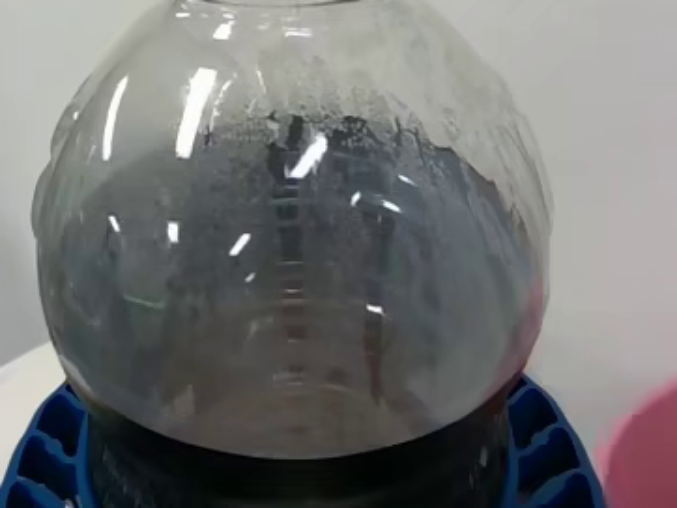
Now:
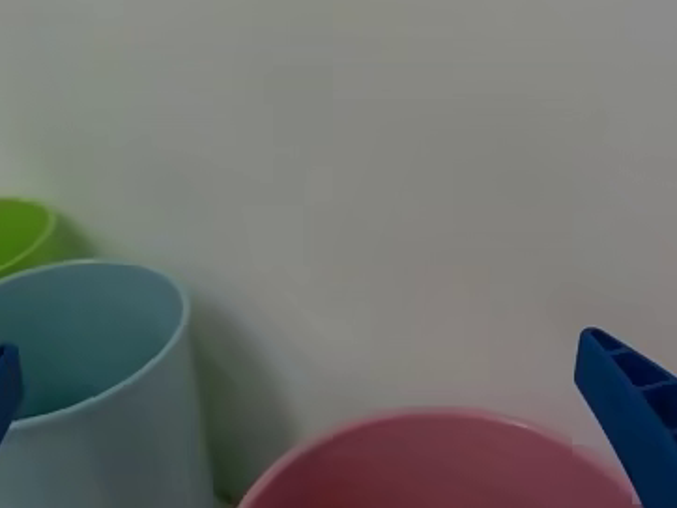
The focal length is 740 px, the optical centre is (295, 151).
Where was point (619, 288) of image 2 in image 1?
out of view
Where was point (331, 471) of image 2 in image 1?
[661, 439]
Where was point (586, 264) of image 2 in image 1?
out of view
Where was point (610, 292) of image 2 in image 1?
out of view
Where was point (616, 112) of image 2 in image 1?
out of view
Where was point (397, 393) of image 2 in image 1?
out of view
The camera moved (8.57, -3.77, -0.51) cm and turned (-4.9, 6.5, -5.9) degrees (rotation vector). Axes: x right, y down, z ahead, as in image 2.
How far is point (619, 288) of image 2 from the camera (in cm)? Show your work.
Match in image 1: out of view, so can't triangulate
Depth by eye: about 29.3 cm
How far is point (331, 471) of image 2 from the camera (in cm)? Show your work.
Match in image 1: (661, 439)
Lens distortion: small
Corrected for the turn = (661, 439) rotated by (4.9, -6.5, 5.9) degrees = (527, 386)
Parallax in x = 527 - 331 = 196 px
Pixels from centre = 527 - 295 = 232 px
Depth = (focal length * move right - pixels from centre * move ahead) / parallax = (740 * 8.57 - 232 * (-0.51)) / 196 = (6341.8 - (-118.32)) / 196 = 6460.12 / 196 = 33.0 cm
